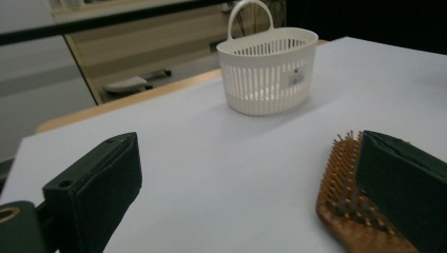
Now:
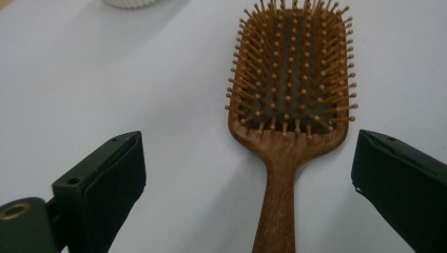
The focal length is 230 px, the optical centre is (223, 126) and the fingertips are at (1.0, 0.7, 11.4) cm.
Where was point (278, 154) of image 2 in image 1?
[360, 242]
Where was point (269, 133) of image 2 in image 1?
[352, 223]
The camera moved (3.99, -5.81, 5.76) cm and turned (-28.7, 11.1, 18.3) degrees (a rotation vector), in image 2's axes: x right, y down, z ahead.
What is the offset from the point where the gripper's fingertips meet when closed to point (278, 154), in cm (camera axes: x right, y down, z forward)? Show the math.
Same point in image 1: (360, 242)
Lens distortion: small
With the camera's turn undone = (360, 242) rotated by (28.7, -11.1, -18.3) degrees = (306, 82)
Shift in y = 82 - 154 = -72 px
Pixels from centre = 82 - 126 = -44 px
Depth = (focal length * move down - pixels from centre * move ahead) / shift = (230 * (-5.81) - (-44) * 5.76) / (-72) = (-1336.3 - (-253.44)) / (-72) = -1082.86 / (-72) = 15.0 cm
Right of the camera = (x - centre x) * depth / focal length = (278 - 223) * 15.0 / 230 = 3.6 cm
Down from the camera = (y - centre y) * depth / focal length = (154 - 126) * 15.0 / 230 = 1.8 cm
Offset = (right, down, depth) - fingertips = (3.6, 1.8, 15.0) - (1.0, 0.7, 11.4) = (2.6, 1.1, 3.6) cm
Between the fingers? no
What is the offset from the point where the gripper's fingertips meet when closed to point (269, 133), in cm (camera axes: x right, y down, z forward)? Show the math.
Same point in image 1: (352, 223)
Lens distortion: small
With the camera's turn undone = (352, 223) rotated by (28.7, -11.1, -18.3) degrees = (298, 68)
Shift in y = 68 - 133 = -65 px
Pixels from centre = 68 - 126 = -58 px
Depth = (focal length * move down - pixels from centre * move ahead) / shift = (230 * (-5.81) - (-58) * 5.76) / (-65) = (-1336.3 - (-334.08)) / (-65) = -1002.22 / (-65) = 15.4 cm
Right of the camera = (x - centre x) * depth / focal length = (269 - 223) * 15.4 / 230 = 3.1 cm
Down from the camera = (y - centre y) * depth / focal length = (133 - 126) * 15.4 / 230 = 0.5 cm
Offset = (right, down, depth) - fingertips = (3.1, 0.5, 15.4) - (1.0, 0.7, 11.4) = (2.1, -0.2, 4.0) cm
Between the fingers? no
